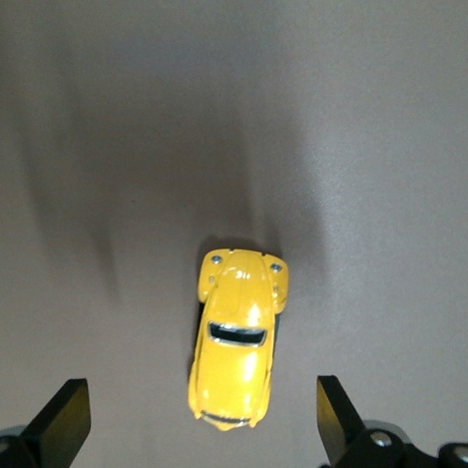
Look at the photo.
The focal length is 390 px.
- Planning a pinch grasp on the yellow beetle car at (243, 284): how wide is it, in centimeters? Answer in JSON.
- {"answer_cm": 3.8}
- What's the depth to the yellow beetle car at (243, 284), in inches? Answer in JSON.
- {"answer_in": 7.2}
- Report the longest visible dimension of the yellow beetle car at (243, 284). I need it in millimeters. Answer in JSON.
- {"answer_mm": 93}
